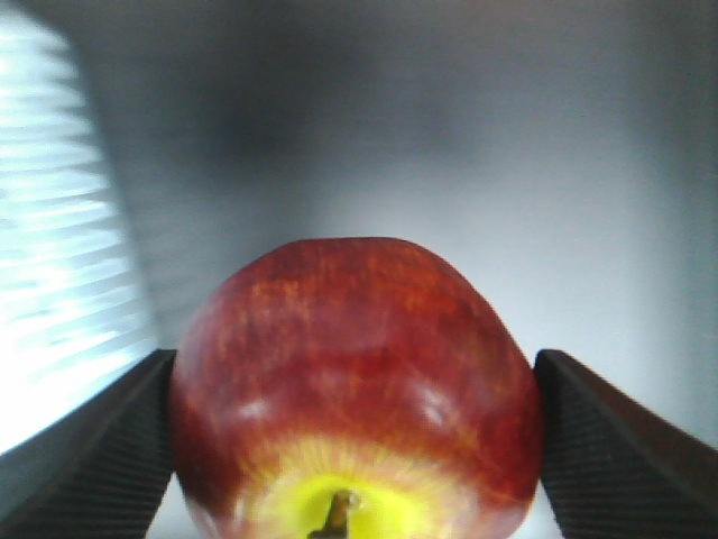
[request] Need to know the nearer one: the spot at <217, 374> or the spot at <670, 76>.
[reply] It's the spot at <217, 374>.
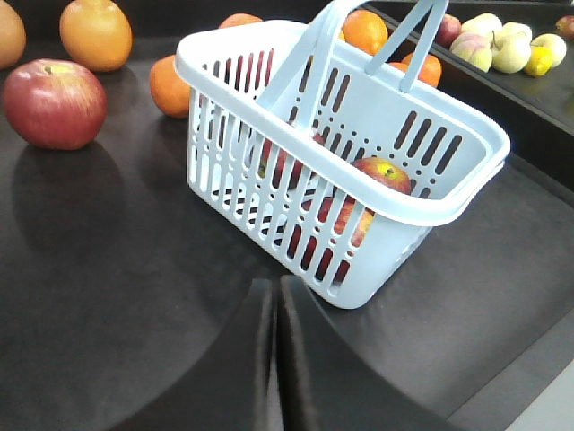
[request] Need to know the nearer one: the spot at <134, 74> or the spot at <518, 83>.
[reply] It's the spot at <134, 74>.
